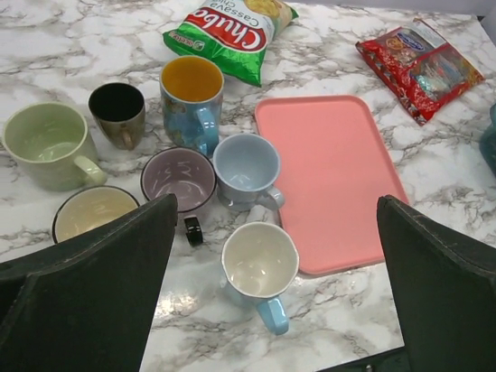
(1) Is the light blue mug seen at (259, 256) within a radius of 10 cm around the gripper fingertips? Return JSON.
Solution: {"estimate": false}
